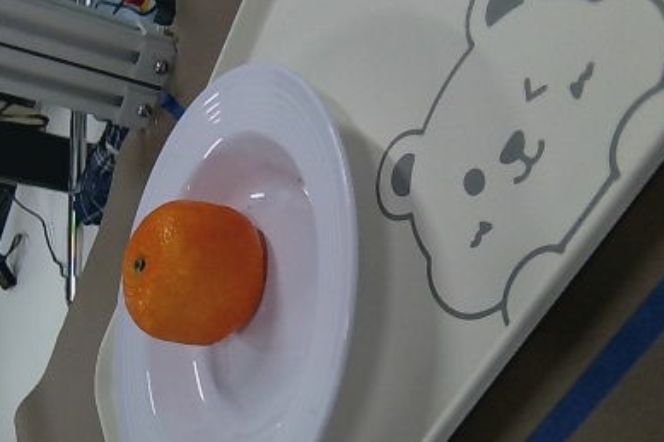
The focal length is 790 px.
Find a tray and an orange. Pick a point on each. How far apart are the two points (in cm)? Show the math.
Tray: at (507, 50), depth ≈ 26.9 cm
Orange: at (197, 255), depth ≈ 36.1 cm
Gap in the image plane ≈ 12.9 cm
Depth gap = 36.1 - 26.9 = 9.2 cm
Total distance = √(gap in the image plane² + depth gap²) = √(12.9² + 9.2²) = 15.8 cm
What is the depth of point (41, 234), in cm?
119.0
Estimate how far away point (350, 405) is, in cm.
31.7
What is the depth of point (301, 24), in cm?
39.0
